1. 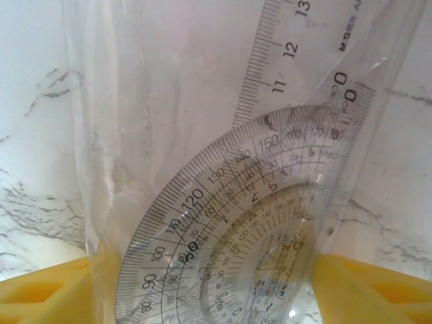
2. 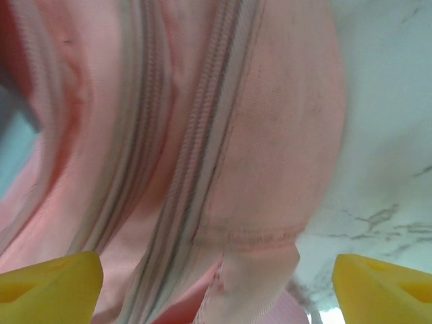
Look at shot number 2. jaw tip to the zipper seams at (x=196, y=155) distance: 3.9 cm
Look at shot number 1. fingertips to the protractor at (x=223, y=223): 0.2 cm to the right; 2.3 cm up; 0.5 cm back
